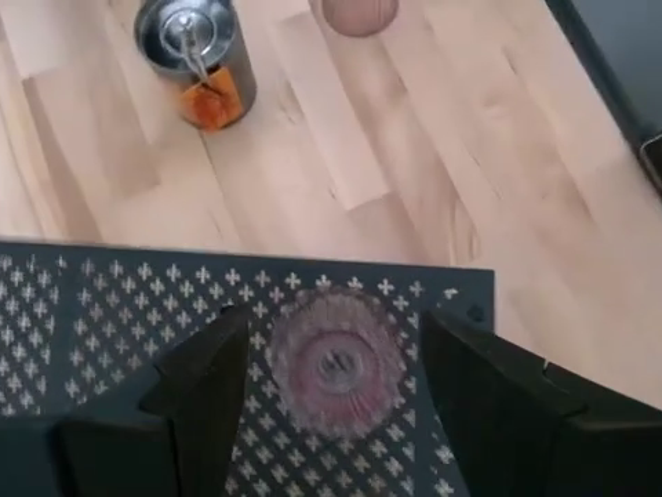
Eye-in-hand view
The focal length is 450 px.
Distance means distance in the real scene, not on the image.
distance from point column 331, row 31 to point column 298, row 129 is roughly 0.100m
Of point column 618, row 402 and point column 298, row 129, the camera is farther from point column 298, row 129.
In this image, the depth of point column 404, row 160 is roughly 0.390m.
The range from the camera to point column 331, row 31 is 0.411m.
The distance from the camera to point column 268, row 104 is 0.397m.
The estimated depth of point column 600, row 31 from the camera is 0.420m.
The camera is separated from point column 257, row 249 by 0.375m.
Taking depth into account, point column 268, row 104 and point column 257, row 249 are 0.132m apart.
